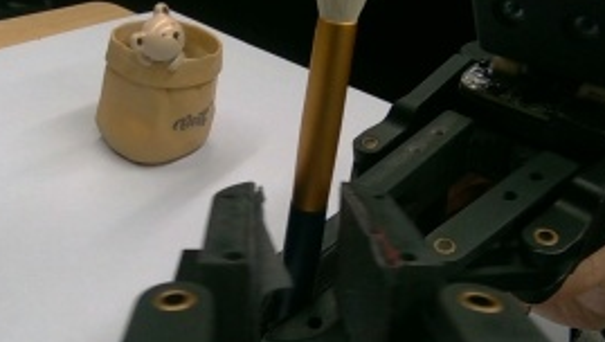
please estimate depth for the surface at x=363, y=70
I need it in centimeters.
72 cm.
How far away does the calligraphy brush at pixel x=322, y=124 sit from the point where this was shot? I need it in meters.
0.09 m.
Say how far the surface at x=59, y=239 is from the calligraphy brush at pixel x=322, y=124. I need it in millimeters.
228 mm.
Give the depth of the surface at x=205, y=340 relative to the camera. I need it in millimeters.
60 mm.
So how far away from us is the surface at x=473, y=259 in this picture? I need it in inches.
5 in.
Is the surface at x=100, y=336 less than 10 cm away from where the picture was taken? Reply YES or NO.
NO.
